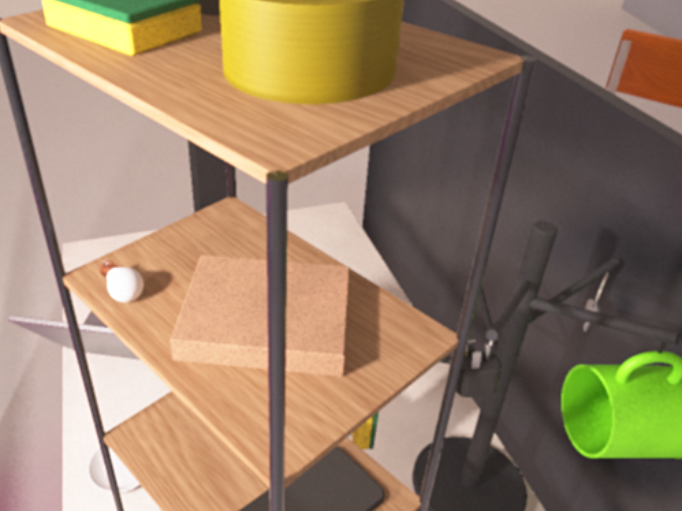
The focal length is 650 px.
distance from camera to the box at pixel (239, 316): 48.5 centimetres
nearer item, the charger at pixel (479, 372) vs pixel (427, 243): The charger at pixel (479, 372)
pixel (506, 175) depth value: 42.3 centimetres
real distance pixel (153, 90) to the box at pixel (239, 316): 20.6 centimetres
